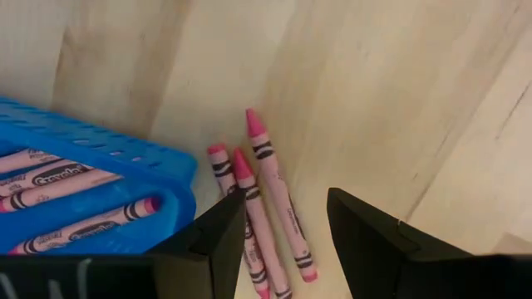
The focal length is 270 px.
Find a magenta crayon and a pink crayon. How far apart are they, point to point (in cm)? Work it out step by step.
Magenta crayon: pixel (259, 220), depth ≈ 13.0 cm
Pink crayon: pixel (263, 149), depth ≈ 12.6 cm
Offset in the image plane ≈ 3.4 cm
Depth offset = 13.0 − 12.6 = 0.4 cm
Distance = √(offset in the image plane² + depth offset²) = √(3.4² + 0.4²) = 3.4 cm
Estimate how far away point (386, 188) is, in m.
0.130
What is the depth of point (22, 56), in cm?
12.5
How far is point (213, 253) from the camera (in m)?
0.059
